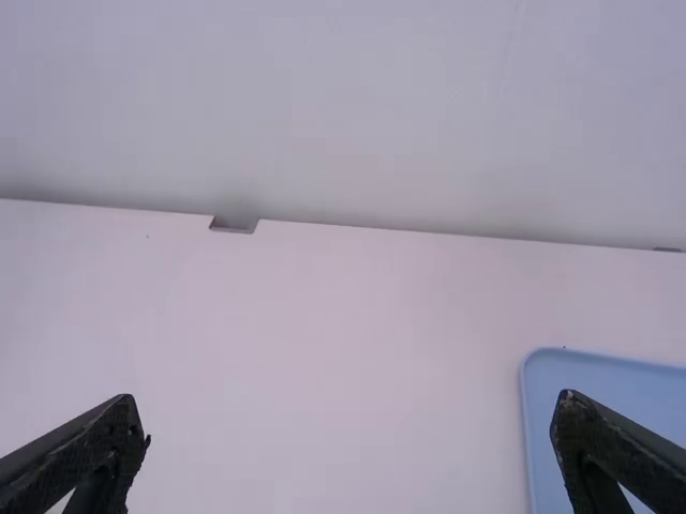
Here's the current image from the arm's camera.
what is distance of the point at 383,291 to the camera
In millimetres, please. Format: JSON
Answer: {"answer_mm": 496}
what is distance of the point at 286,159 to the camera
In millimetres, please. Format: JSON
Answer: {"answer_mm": 540}
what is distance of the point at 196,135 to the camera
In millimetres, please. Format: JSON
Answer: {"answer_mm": 535}
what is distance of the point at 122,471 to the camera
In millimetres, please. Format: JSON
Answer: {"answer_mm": 88}
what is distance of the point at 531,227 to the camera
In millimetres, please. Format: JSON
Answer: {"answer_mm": 560}
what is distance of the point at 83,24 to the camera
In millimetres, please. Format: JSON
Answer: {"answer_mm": 453}
